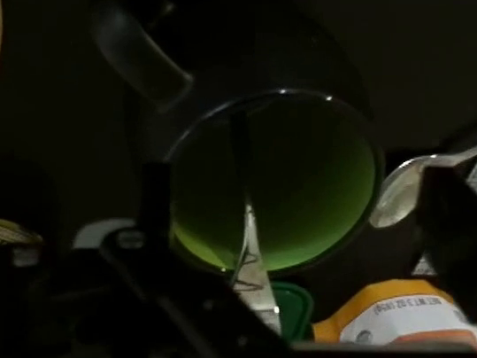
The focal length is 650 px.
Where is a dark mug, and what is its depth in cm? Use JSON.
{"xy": [223, 57], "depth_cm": 24.7}
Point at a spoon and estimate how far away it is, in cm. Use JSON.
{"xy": [396, 206], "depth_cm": 39.0}
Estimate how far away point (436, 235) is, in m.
0.155
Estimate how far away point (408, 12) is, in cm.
33.2
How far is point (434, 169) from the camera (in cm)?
16.0
